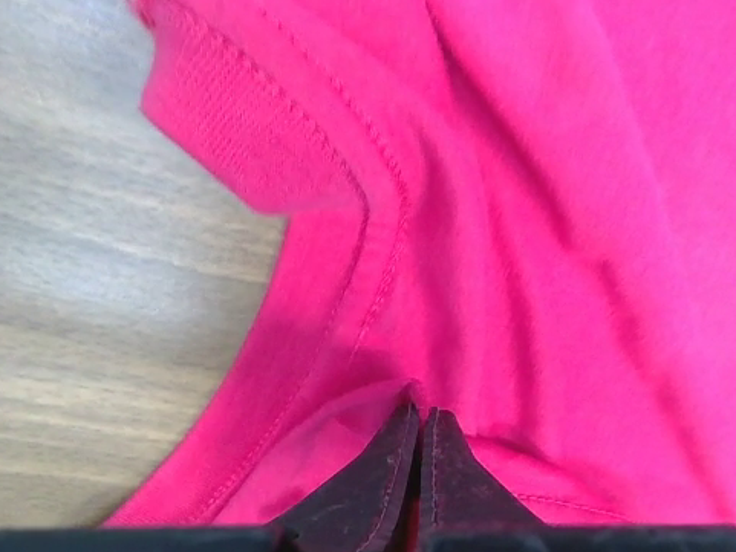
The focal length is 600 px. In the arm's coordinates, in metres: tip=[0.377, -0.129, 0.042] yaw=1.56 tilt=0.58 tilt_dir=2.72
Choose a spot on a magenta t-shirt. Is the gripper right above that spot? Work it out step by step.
Magenta t-shirt: at (615, 216)
Going straight down, the gripper lands at: (408, 386)
Offset right in the image ≈ 0.054 m
Offset up in the image ≈ 0.047 m
Image right, in the arm's axes = (cos(yaw), sin(yaw)) = (cos(1.56), sin(1.56)) = (0.011, 1.000)
Image up, in the arm's axes = (-sin(yaw), cos(yaw)) = (-1.000, 0.011)
Move = offset right · image right + offset up · image up = 0.054 · (0.011, 1.000) + 0.047 · (-1.000, 0.011) = (-0.046, 0.055) m
Goal = tip + move = (0.377, -0.129) + (-0.046, 0.055) = (0.331, -0.074) m
Distance to move = √((-0.046)² + 0.055²) = 0.072 m
Lined up (within 0.02 m)? 0.072 ≥ 0.02, so no
